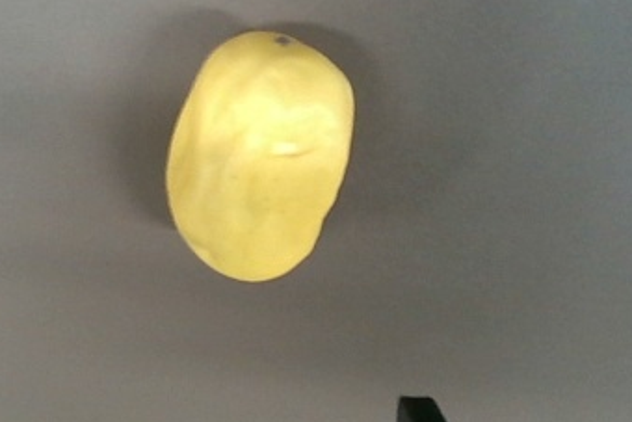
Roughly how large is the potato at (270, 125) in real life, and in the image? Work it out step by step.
Actual span: about 7.7 cm
Opposite edges: (208, 265), (307, 46)
Span in pixels = sqrt((307 - 208)^2 + (265 - 46)^2) = 240 px
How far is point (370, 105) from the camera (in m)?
0.261
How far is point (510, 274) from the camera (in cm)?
29.5
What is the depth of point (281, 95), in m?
0.201
